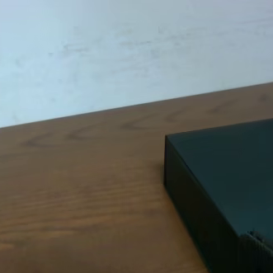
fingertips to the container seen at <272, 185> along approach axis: 5.0 in.
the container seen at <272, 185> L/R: Right.
